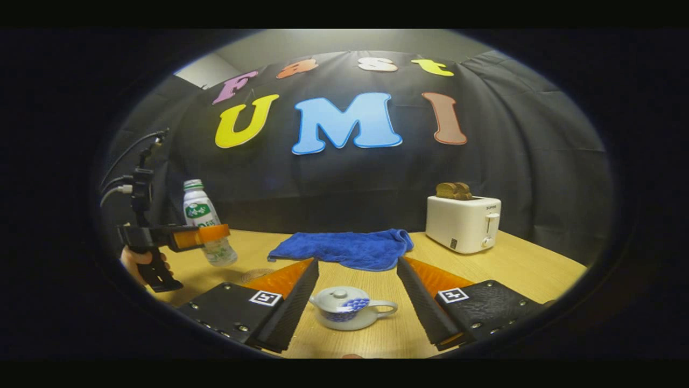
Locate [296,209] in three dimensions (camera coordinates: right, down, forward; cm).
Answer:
(-16.5, -0.9, 65.8)

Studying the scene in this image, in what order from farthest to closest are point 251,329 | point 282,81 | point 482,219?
point 282,81 > point 482,219 > point 251,329

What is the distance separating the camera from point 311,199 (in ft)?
2.086

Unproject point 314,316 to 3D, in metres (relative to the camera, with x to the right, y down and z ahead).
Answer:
(-0.037, 0.169, 0.207)

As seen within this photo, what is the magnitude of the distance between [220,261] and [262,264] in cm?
16.4

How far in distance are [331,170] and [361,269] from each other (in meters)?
0.388

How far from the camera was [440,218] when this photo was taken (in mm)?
441

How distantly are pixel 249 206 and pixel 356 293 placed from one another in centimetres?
67.6

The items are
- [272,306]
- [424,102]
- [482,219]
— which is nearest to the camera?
[272,306]

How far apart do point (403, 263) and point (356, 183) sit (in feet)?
1.578

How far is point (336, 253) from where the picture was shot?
17.36 inches

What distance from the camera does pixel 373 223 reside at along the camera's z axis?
0.618 meters

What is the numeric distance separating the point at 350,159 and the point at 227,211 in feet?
2.093

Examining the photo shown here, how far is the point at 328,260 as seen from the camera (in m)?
0.421

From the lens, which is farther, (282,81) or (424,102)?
(282,81)

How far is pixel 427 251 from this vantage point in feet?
1.384

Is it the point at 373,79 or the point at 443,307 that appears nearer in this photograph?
the point at 443,307

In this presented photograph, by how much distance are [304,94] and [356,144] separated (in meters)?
0.338

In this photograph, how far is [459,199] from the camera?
14.51 inches

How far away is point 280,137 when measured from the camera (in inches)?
23.58

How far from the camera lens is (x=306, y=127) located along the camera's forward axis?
57.1 cm

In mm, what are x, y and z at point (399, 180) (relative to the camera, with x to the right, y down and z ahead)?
(197, -117, 559)

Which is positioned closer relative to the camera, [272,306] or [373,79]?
[272,306]
